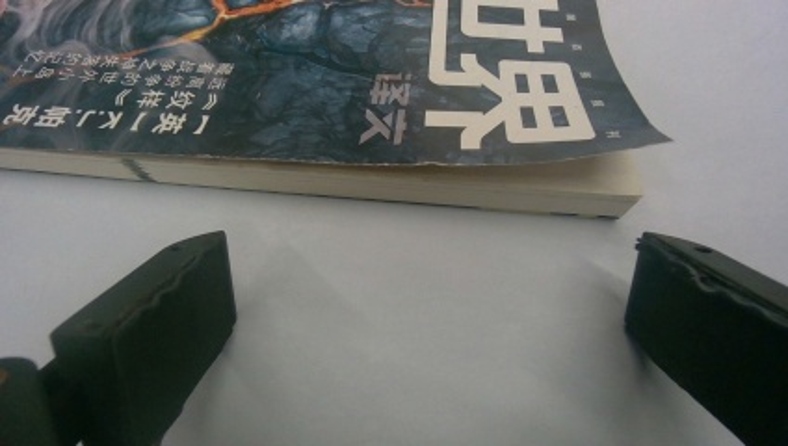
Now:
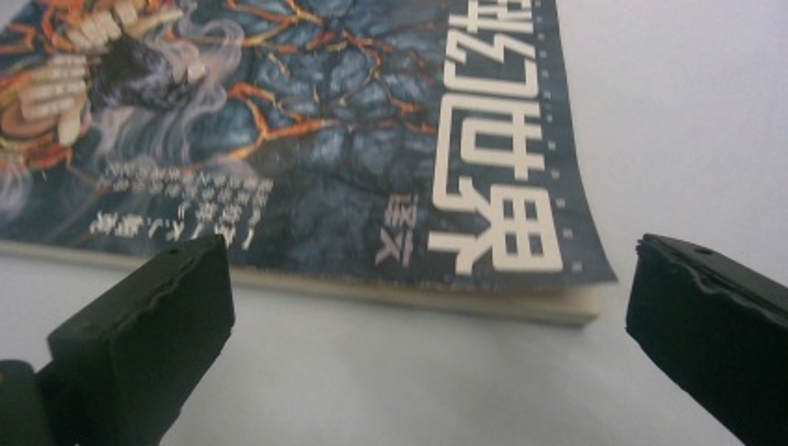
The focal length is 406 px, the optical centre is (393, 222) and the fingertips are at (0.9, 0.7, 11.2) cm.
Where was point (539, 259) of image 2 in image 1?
[565, 129]
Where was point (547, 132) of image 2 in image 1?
[565, 4]
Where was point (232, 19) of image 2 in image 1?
out of view
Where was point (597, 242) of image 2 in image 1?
[636, 109]
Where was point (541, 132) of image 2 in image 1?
[558, 4]
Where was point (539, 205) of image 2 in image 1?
[560, 78]
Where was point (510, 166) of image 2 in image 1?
[521, 39]
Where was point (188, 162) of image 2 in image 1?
[129, 47]
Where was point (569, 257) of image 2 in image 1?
[602, 125]
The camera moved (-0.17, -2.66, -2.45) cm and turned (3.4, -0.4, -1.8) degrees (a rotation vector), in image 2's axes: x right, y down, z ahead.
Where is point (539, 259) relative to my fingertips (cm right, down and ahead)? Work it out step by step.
Same point in image 1: (565, 129)
Lens distortion: small
Corrected for the turn = (565, 129) rotated by (-3.4, 0.4, 1.8) degrees = (569, 159)
Disparity in y = 159 - 259 = -100 px
Pixels from centre = 159 - 222 = -63 px
Depth = (focal length · move down - pixels from centre · move ahead) / disparity = (406 · (-2.66) - (-63) · (-2.45)) / (-100) = (-1079.96 - 154.35) / (-100) = -1234.31 / (-100) = 12.3 cm
Right of the camera = (x - centre x) · depth / focal length = (539 - 393) · 12.3 / 406 = 4.4 cm
Down from the camera = (y - centre y) · depth / focal length = (259 - 222) · 12.3 / 406 = 1.1 cm
Offset = (right, down, depth) - fingertips = (4.4, 1.1, 12.3) - (0.9, 0.7, 11.2) = (3.5, 0.4, 1.1) cm
Is that point where the fingertips would close? maybe
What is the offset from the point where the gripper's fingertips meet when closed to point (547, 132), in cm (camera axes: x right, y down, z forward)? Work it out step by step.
Same point in image 1: (565, 4)
Lens distortion: small
Corrected for the turn = (565, 4) rotated by (-3.4, 0.4, 1.8) degrees = (570, 39)
Disparity in y = 39 - 132 = -93 px
Pixels from centre = 39 - 222 = -183 px
Depth = (focal length · move down - pixels from centre · move ahead) / disparity = (406 · (-2.66) - (-183) · (-2.45)) / (-93) = (-1079.96 - 448.35) / (-93) = -1528.31 / (-93) = 16.4 cm
Right of the camera = (x - centre x) · depth / focal length = (547 - 393) · 16.4 / 406 = 6.2 cm
Down from the camera = (y - centre y) · depth / focal length = (132 - 222) · 16.4 / 406 = -3.6 cm
Offset = (right, down, depth) - fingertips = (6.2, -3.6, 16.4) - (0.9, 0.7, 11.2) = (5.3, -4.3, 5.2) cm
Is that point where the fingertips would close? no
